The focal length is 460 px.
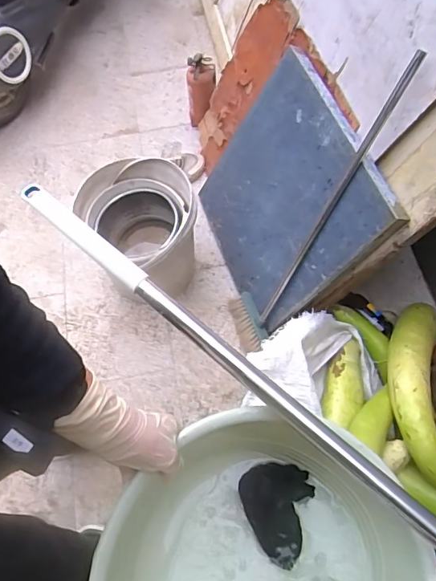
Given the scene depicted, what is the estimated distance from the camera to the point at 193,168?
1463 millimetres

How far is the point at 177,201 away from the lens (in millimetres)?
1168

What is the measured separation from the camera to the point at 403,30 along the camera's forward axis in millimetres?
856

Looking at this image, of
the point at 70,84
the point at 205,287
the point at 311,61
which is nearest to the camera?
the point at 311,61

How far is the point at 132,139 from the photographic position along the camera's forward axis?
1.538 m

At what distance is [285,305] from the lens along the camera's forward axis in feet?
3.763

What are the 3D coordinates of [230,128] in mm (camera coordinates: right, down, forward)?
(38, -485, 1359)

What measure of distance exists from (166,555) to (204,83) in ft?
4.148

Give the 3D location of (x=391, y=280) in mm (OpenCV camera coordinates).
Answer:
(493, -29, 1311)

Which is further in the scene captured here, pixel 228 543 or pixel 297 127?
pixel 297 127

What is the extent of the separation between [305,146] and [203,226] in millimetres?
449

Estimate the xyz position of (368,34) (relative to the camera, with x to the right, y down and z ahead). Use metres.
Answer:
(0.310, -0.530, 0.938)

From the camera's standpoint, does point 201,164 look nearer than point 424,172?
No

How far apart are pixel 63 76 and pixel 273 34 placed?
90.6cm

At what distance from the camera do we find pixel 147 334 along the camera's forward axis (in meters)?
1.282

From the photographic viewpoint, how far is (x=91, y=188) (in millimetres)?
1215

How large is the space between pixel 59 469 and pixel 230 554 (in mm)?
706

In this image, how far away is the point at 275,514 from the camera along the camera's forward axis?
22.21 inches

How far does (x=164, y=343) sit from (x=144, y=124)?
81.2cm

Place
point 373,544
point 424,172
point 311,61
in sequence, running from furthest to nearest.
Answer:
point 311,61, point 424,172, point 373,544

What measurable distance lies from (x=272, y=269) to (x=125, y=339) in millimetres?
459

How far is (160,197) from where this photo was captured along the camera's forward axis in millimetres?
1235

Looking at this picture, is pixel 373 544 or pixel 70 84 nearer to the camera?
pixel 373 544
